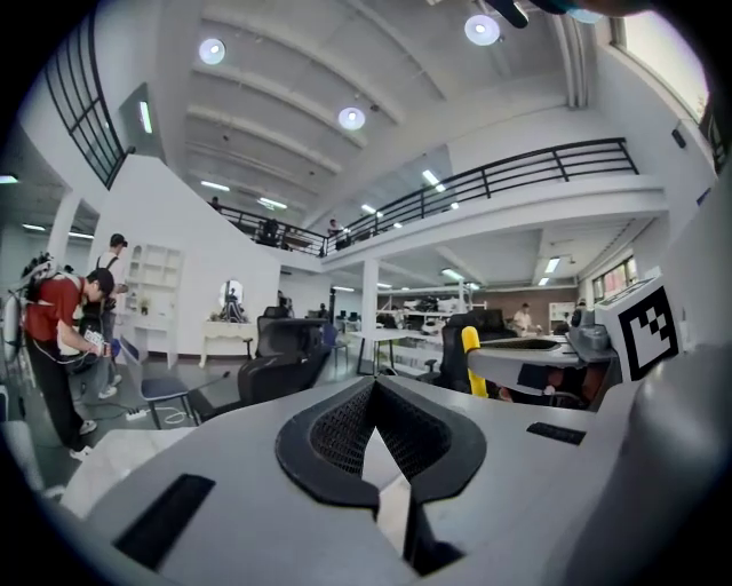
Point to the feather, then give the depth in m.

I can't spot any feather.

